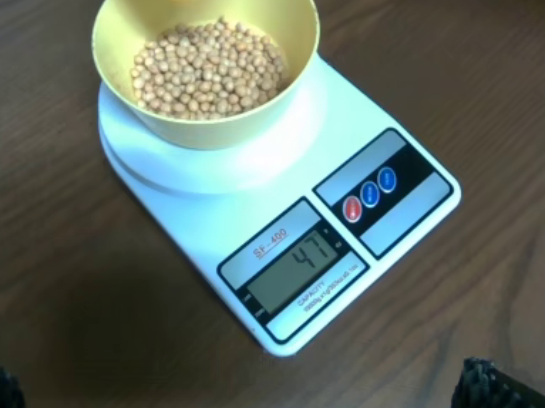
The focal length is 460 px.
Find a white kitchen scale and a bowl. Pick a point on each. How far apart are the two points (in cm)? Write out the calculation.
White kitchen scale: at (295, 211), depth ≈ 26.6 cm
Bowl: at (262, 0), depth ≈ 27.2 cm
Offset in the image plane ≈ 12.6 cm
Depth offset = 27.2 − 26.6 = 0.6 cm
Distance = √(offset in the image plane² + depth offset²) = √(12.6² + 0.6²) = 12.6 cm
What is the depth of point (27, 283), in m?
0.28
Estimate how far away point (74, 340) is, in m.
0.26
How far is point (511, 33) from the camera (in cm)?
33.7
